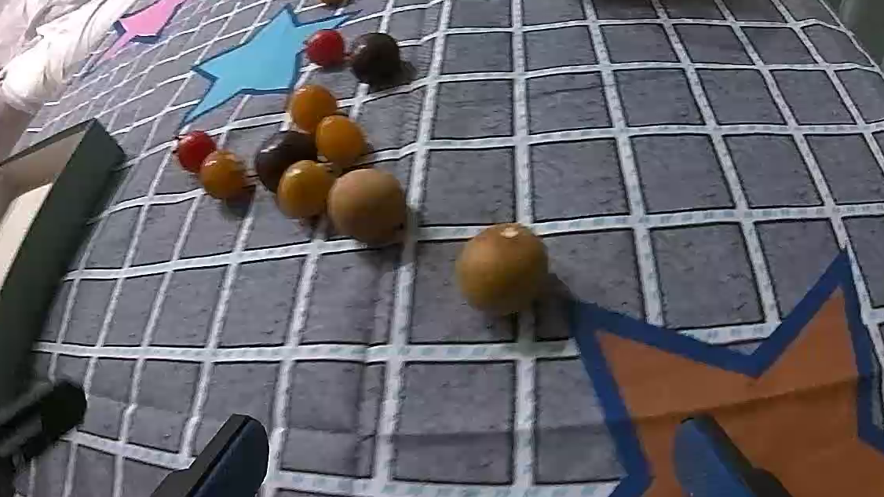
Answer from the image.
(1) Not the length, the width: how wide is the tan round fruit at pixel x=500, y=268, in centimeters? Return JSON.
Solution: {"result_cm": 2.4}
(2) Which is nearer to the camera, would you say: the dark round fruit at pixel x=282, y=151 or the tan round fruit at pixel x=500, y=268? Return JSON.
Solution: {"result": "tan round fruit"}
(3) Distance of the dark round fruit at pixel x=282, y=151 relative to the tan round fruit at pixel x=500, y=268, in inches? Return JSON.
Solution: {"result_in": 4.3}
